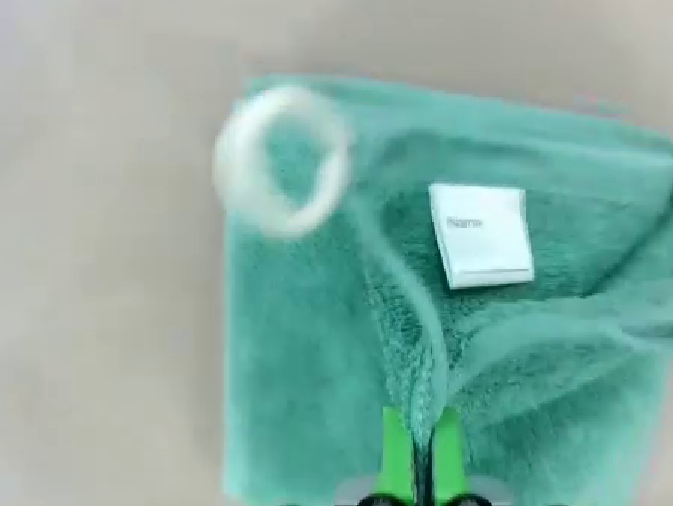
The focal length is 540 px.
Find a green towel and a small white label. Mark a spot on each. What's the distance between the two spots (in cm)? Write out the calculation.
Green towel: pixel (349, 327), depth ~ 19.8 cm
Small white label: pixel (482, 232), depth ~ 19.5 cm
Offset across the image ~ 5.9 cm
Depth offset = 19.8 - 19.5 = 0.3 cm
Straight-line distance = sqrt(offset across the image**2 + depth offset**2) = sqrt(5.9**2 + 0.3**2) = 5.9 cm
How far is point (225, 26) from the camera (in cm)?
18.9
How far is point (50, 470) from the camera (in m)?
0.208
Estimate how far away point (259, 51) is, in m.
0.193
